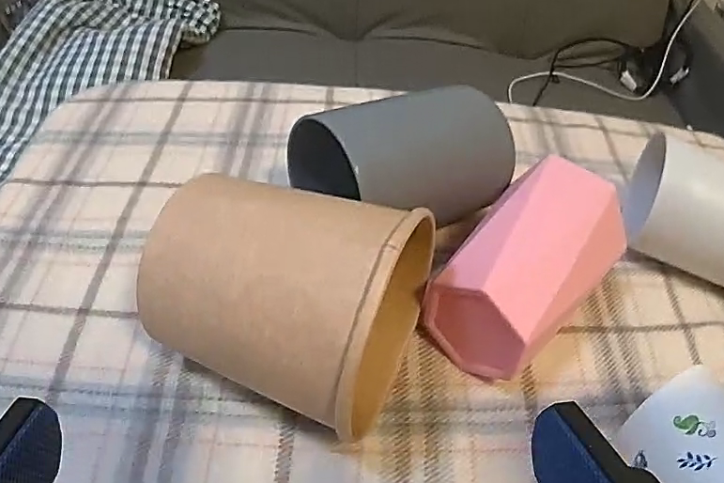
**is the brown paper cup seen at x=286, y=291 closer to the camera than the grey cup seen at x=438, y=151 or farther? one word please**
Closer

**Relative to the grey cup seen at x=438, y=151, is the brown paper cup seen at x=286, y=291 up or down in the image?**
Down

**Is the brown paper cup seen at x=286, y=291 thinner than 10 cm in width? Return a boolean.**
True

**To get to the plain white cup seen at x=699, y=214, does the brown paper cup seen at x=286, y=291 need to travel up or down in the frame?**
Up

**The grey cup seen at x=438, y=151 is fixed in place; which horizontal direction should the brown paper cup seen at x=286, y=291 be shifted to reach it?**
Right

**Which way, left or right, should the plain white cup seen at x=699, y=214 be dragged across the image to reach the grey cup seen at x=438, y=151?**
Left

